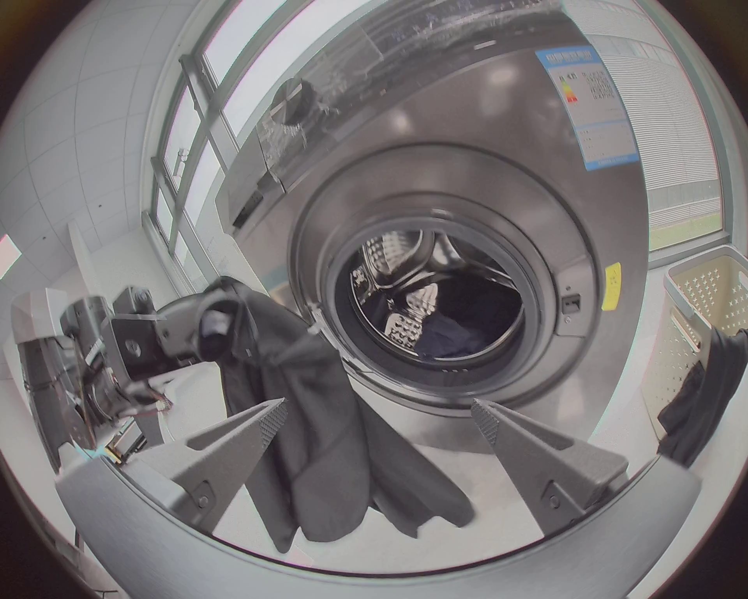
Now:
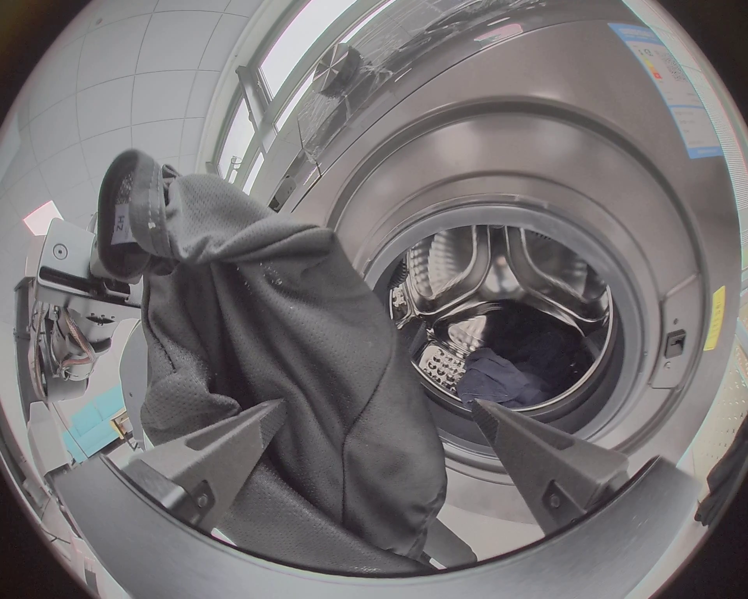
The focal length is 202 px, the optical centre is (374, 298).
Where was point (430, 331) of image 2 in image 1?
[390, 301]
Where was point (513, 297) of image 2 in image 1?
[458, 267]
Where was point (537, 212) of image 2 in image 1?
[452, 222]
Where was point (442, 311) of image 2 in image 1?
[399, 283]
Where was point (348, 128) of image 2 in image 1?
[306, 154]
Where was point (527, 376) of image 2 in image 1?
[471, 331]
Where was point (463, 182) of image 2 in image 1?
[396, 200]
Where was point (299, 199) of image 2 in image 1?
[268, 209]
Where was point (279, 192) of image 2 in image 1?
[248, 202]
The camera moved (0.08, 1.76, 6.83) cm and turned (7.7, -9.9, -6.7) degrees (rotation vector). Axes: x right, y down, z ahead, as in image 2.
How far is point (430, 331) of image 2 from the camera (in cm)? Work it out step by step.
Same point in image 1: (390, 301)
Lens distortion: small
Corrected for the turn = (390, 301) rotated by (-7.7, 9.9, 6.7) degrees = (424, 333)
Disparity in x = 424 - 430 = -6 px, too small to triangulate
Depth ~ 56.0 cm
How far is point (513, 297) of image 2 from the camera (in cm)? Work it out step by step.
Same point in image 1: (458, 267)
Lens distortion: too large to triangulate
Depth ~ 38.3 cm
